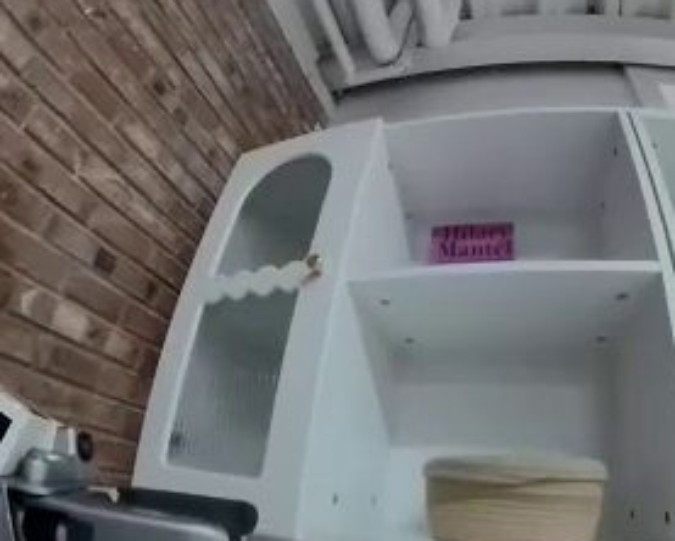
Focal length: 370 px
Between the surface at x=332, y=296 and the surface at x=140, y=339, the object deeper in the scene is the surface at x=140, y=339.
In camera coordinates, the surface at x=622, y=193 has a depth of 47.5 centimeters.
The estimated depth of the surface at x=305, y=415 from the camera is 39.2 centimeters.
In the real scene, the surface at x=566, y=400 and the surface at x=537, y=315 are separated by 17.0 centimeters, point to point.
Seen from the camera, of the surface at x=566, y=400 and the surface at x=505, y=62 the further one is the surface at x=505, y=62.
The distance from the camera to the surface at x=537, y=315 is 45.7 centimeters.
